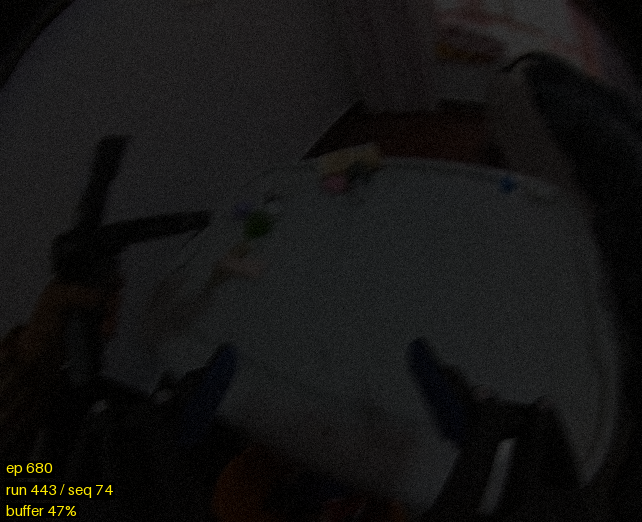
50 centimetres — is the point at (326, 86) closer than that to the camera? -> No.
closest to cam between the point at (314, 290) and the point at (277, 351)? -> The point at (277, 351).
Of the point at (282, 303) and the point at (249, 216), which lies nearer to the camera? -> The point at (282, 303).
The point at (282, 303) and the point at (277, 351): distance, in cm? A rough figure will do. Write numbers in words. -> Six centimetres.
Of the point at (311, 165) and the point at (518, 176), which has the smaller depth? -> The point at (518, 176).
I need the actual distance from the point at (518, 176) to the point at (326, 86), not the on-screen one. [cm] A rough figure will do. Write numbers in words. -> One hundred forty-one centimetres.
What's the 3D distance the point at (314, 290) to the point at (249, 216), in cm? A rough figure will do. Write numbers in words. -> Eighteen centimetres.
